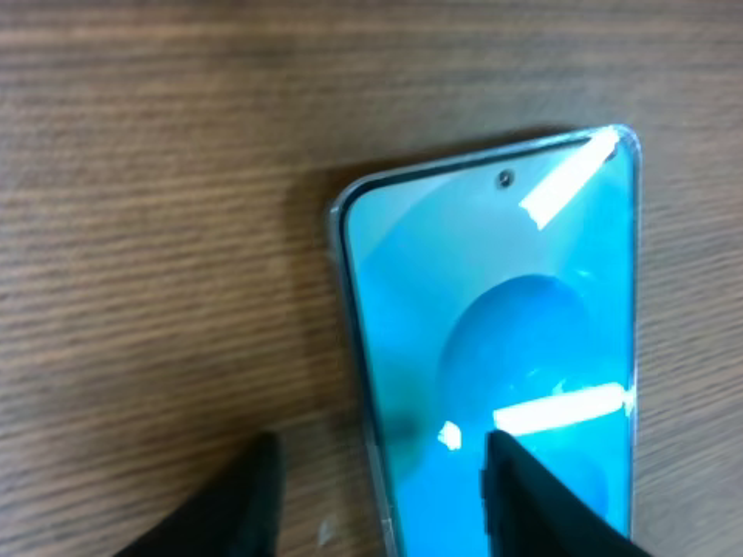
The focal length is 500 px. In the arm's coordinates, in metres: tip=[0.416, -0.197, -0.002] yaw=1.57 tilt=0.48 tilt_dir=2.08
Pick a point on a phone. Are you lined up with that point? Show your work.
Phone: pixel (483, 237)
Spot straight below the gripper: (378, 453)
Error right in the picture ~ 0.021 m
Error up in the picture ~ 0.041 m
Picture right, in the arm's axes = (cos(yaw), sin(yaw)) = (cos(1.57), sin(1.57)) = (0.001, 1.000)
Picture up, in the arm's axes = (-sin(yaw), cos(yaw)) = (-1.000, 0.001)
Move = error right * picture right + error up * picture up = 0.021 * (0.001, 1.000) + 0.041 * (-1.000, 0.001) = (-0.041, 0.021) m
New position = tip + move = (0.416, -0.197) + (-0.041, 0.021) = (0.375, -0.176) m
Distance to move = sqrt((-0.041)**2 + 0.021**2) = 0.046 m
Lined up (within 0.02 m)? 0.046 >= 0.02, so no
